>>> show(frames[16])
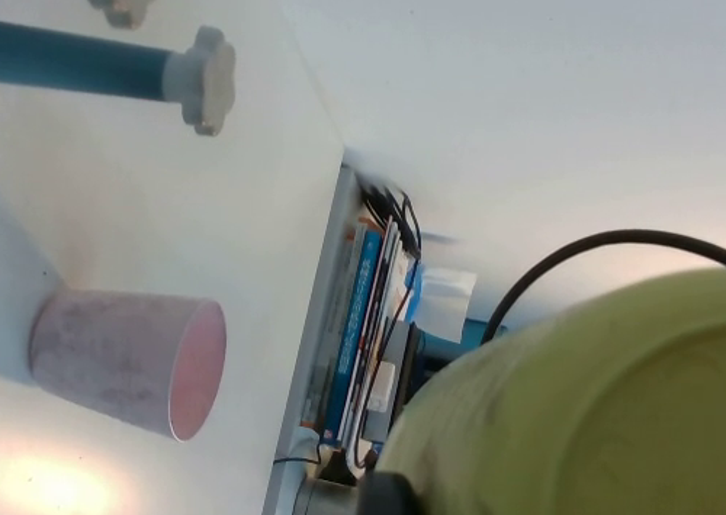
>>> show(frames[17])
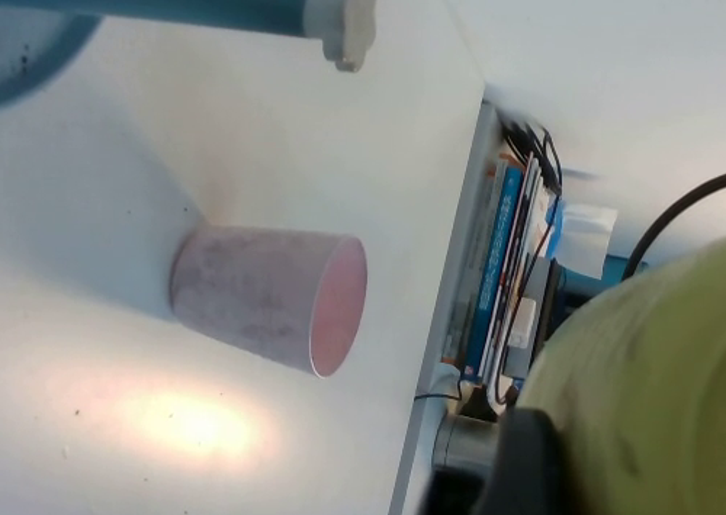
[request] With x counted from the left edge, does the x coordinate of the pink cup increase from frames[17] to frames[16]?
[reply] no
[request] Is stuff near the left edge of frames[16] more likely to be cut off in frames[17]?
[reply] no
